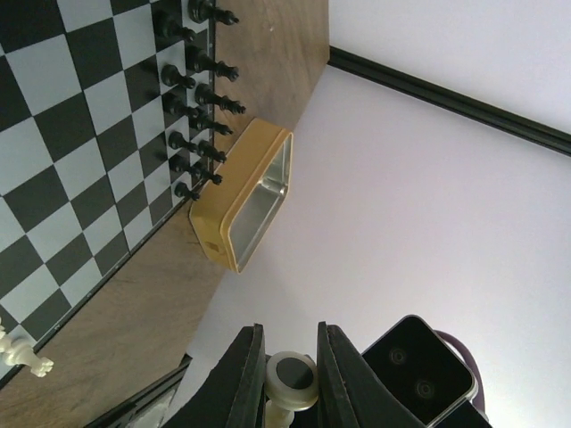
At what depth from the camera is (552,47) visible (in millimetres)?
522

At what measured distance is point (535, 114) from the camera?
2.237 ft

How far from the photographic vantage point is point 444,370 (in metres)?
0.163

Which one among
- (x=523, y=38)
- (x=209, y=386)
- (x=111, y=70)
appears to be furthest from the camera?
(x=523, y=38)

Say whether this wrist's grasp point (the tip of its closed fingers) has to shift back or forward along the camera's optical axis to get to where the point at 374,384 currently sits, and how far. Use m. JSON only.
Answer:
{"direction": "back", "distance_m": 0.035}

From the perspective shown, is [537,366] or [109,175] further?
[537,366]

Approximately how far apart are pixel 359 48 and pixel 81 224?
68.1cm

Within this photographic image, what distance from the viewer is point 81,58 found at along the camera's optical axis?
7.42 inches

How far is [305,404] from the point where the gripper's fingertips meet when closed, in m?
0.016

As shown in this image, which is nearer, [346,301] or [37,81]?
[37,81]

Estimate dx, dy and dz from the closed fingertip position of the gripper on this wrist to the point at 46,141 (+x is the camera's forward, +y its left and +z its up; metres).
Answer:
(0.095, 0.134, 0.076)

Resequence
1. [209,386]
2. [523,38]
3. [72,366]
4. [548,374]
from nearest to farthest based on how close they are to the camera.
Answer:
1. [209,386]
2. [72,366]
3. [523,38]
4. [548,374]

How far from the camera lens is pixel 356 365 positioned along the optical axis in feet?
0.218

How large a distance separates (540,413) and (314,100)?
76.6 centimetres

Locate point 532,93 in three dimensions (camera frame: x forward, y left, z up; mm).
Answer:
(630, -444, 226)

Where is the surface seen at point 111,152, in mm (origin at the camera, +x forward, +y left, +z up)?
(241, 123, 45)

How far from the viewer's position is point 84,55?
189mm

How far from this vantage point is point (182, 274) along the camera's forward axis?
0.499 metres

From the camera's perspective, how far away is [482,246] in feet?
2.313

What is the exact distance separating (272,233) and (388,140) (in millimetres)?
323

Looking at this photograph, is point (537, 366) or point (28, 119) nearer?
point (28, 119)

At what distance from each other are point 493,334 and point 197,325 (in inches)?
22.79

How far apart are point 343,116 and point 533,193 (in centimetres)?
42.3

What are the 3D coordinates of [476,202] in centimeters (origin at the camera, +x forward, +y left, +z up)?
(71.9, -38.9, 2.9)

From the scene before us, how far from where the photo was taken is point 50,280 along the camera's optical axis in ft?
0.780

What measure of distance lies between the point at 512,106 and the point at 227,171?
59.9 centimetres

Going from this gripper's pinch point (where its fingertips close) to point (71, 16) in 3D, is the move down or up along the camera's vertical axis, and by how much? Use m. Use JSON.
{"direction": "up", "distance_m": 0.136}
